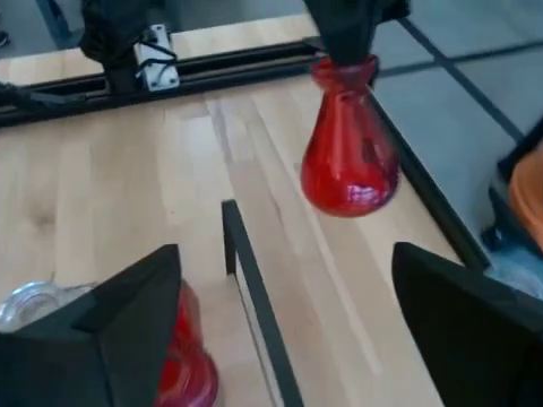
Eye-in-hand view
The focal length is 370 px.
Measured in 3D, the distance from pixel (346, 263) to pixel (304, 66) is 37.8 cm.
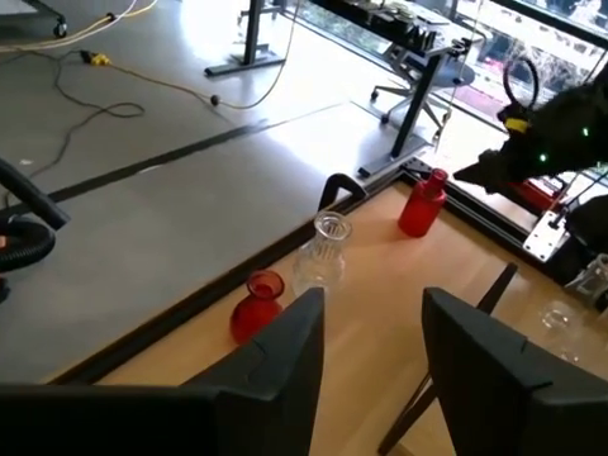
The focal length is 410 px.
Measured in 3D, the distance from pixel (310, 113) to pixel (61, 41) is 164.8 cm.
